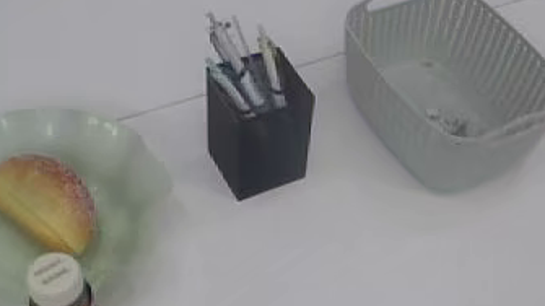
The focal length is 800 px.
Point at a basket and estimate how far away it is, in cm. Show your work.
Position in the image: (456, 91)
Endpoints: (381, 139), (501, 18)
Span in the image = √((501 − 381)² + (139 − 18)²) = 170 px
Actual span ≈ 17.4 cm
Distance = focal length × actual span ÷ span in the image = 800 × 17.4 ÷ 170 = 81.9 cm
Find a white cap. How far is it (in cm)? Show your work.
Position in the image: (54, 274)
Endpoints: (29, 287), (82, 274)
Span in the image = √((82 − 29)² + (287 − 274)²) = 55 px
Actual span ≈ 3.1 cm
Distance = focal length × actual span ÷ span in the image = 800 × 3.1 ÷ 55 = 45.1 cm
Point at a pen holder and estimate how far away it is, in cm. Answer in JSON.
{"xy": [257, 148], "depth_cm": 69.2}
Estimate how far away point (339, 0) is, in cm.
93.8
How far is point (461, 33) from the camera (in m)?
0.848
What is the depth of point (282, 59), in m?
0.718
